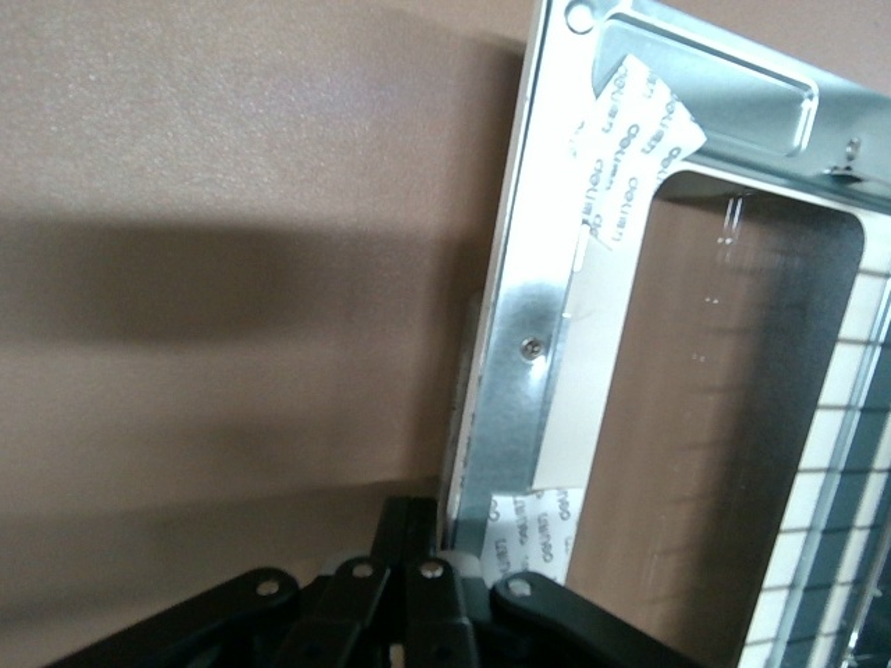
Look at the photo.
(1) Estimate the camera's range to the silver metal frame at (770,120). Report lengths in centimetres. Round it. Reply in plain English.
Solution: About 14 cm from the camera.
